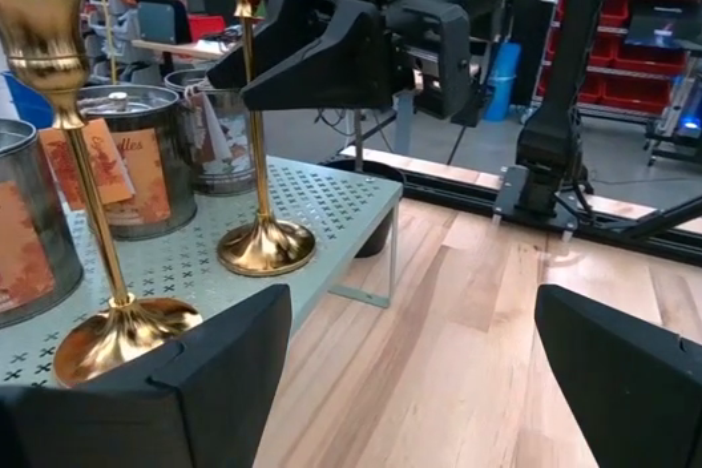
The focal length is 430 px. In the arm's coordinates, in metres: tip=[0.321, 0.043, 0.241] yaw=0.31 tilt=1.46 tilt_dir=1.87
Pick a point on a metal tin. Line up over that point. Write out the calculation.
Metal tin: at (137, 109)
Where the gripper would land: below the image
Offset right in the image ≈ -0.170 m
Offset up in the image ≈ 0.198 m
Image right, in the arm's axes = (cos(yaw), sin(yaw)) = (cos(0.31), sin(0.31)) = (0.952, 0.305)
Image up, in the arm's axes = (-sin(yaw), cos(yaw)) = (-0.305, 0.952)
Move = offset right · image right + offset up · image up = -0.170 · (0.952, 0.305) + 0.198 · (-0.305, 0.952) = (-0.222, 0.137) m
New position = tip + move = (0.321, 0.043) + (-0.222, 0.137) = (0.099, 0.180) m
Distance to move = √((-0.222)² + 0.137²) = 0.261 m
Lined up before the move (within 0.02 m)? 0.261 ≥ 0.02, so no
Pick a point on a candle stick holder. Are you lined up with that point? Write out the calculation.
Candle stick holder: at (33, 16)
Where the gripper would land: below the image
Offset right in the image ≈ -0.128 m
Offset up in the image ≈ 0.064 m
Image right, in the arm's axes = (cos(yaw), sin(yaw)) = (cos(0.31), sin(0.31)) = (0.952, 0.305)
Image up, in the arm's axes = (-sin(yaw), cos(yaw)) = (-0.305, 0.952)
Move = offset right · image right + offset up · image up = -0.128 · (0.952, 0.305) + 0.064 · (-0.305, 0.952) = (-0.141, 0.022) m
New position = tip + move = (0.321, 0.043) + (-0.141, 0.022) = (0.180, 0.065) m
Distance to move = √((-0.141)² + 0.022²) = 0.143 m
Lined up (within 0.02 m)? 0.143 ≥ 0.02, so no
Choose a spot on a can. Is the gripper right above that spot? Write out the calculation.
Can: at (12, 250)
Where the gripper would land: below the image
Offset right in the image ≈ -0.189 m
Offset up in the image ≈ 0.096 m
Image right, in the arm's axes = (cos(yaw), sin(yaw)) = (cos(0.31), sin(0.31)) = (0.952, 0.305)
Image up, in the arm's axes = (-sin(yaw), cos(yaw)) = (-0.305, 0.952)
Move = offset right · image right + offset up · image up = -0.189 · (0.952, 0.305) + 0.096 · (-0.305, 0.952) = (-0.209, 0.034) m
New position = tip + move = (0.321, 0.043) + (-0.209, 0.034) = (0.112, 0.077) m
Distance to move = √((-0.209)² + 0.034²) = 0.212 m
Lined up (within 0.02 m)? 0.212 ≥ 0.02, so no
